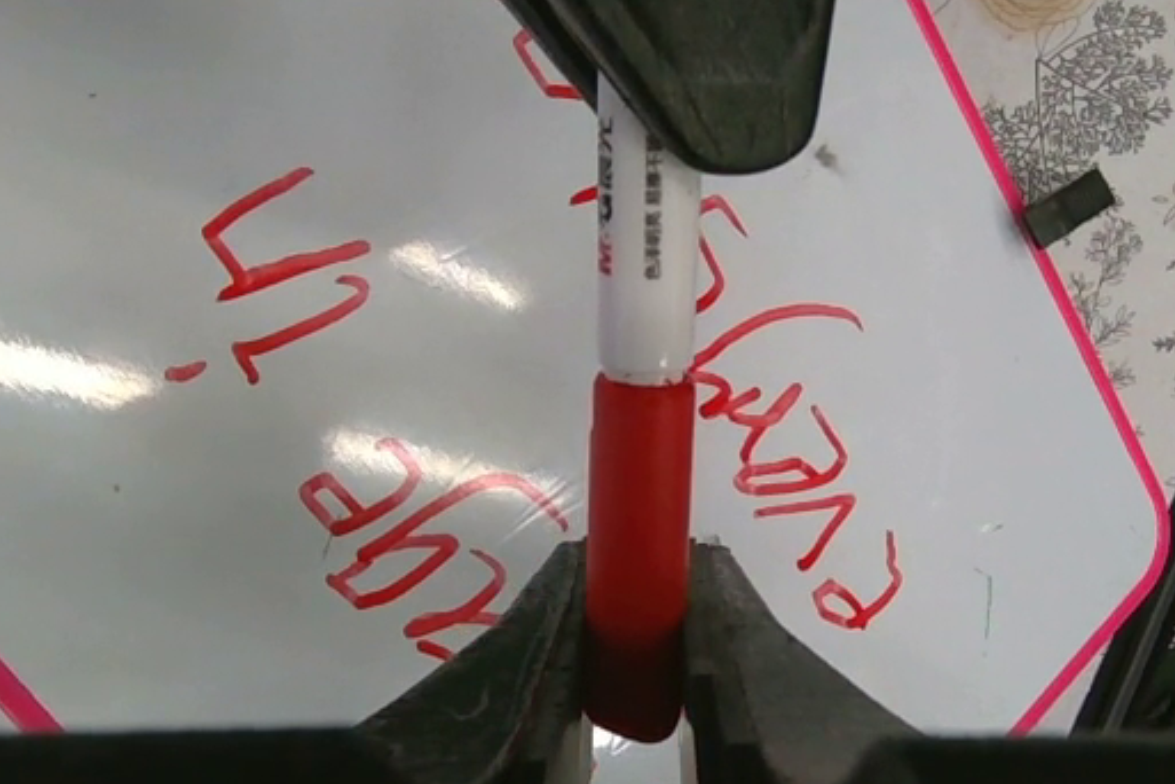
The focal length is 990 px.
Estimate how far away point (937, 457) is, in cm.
30.2
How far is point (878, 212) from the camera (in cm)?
29.2
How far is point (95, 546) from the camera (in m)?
0.202
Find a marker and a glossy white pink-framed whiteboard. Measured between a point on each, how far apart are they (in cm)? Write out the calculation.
Marker: pixel (649, 186), depth: about 9.5 cm
Glossy white pink-framed whiteboard: pixel (218, 475), depth: about 21.3 cm
Gap across the image: about 10.1 cm
Depth gap = 21.3 - 9.5 = 11.8 cm
Distance = sqrt(gap across the image^2 + depth gap^2) = sqrt(10.1^2 + 11.8^2) = 15.5 cm
